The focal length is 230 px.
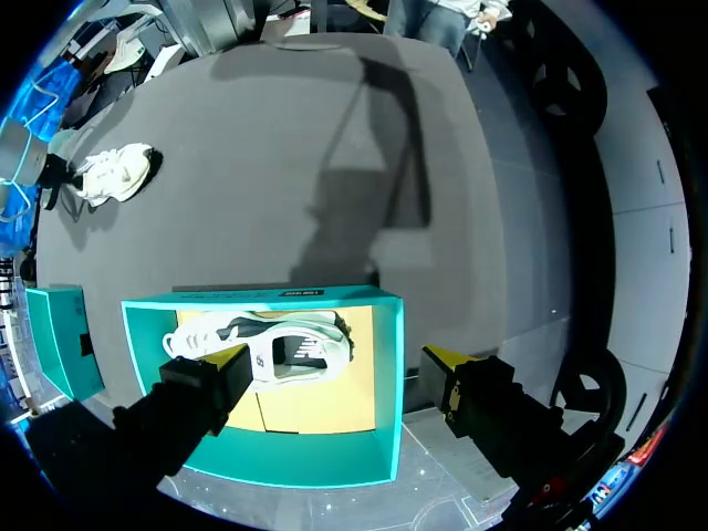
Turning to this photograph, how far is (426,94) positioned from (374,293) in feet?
1.437

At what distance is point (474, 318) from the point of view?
387 mm

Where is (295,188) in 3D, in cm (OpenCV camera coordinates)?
(-8.0, -12.3, 36.7)

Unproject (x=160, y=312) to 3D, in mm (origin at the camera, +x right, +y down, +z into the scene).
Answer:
(-312, 84, 302)

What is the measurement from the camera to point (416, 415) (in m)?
0.366

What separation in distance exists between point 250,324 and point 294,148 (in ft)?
0.969

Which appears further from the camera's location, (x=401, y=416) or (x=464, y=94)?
(x=464, y=94)

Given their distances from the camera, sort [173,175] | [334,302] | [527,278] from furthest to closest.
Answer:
[527,278] → [173,175] → [334,302]

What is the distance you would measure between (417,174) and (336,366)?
1.107ft

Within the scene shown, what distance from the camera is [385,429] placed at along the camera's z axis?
28.4 centimetres

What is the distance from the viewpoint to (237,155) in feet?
1.183

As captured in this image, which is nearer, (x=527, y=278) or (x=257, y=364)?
(x=257, y=364)

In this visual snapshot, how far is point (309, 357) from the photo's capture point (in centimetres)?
32.0

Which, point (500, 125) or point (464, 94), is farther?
point (500, 125)

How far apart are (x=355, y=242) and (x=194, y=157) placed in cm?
35.7

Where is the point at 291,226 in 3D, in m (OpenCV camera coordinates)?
(-0.085, -0.060, 0.366)

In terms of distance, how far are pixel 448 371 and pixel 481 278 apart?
1.224 ft

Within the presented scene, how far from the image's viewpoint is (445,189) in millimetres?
384

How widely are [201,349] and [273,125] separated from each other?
39.6 centimetres

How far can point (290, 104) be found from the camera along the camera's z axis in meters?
0.367

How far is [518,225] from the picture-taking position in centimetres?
109.7

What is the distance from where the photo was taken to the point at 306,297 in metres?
0.258

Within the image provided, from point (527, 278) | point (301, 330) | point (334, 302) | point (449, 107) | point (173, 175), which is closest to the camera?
point (334, 302)
